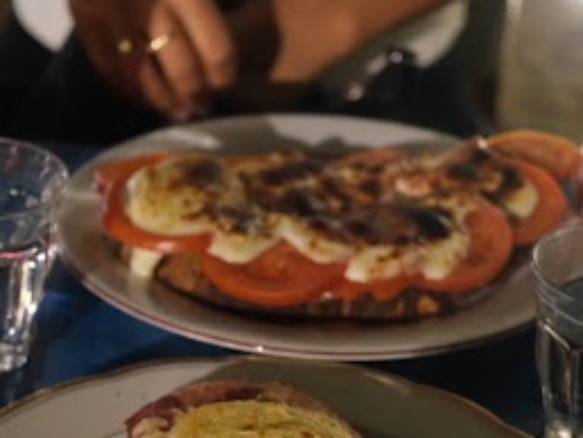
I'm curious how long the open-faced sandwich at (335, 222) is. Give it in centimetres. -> 21.0 cm
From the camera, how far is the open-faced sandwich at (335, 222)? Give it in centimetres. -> 111.1 cm
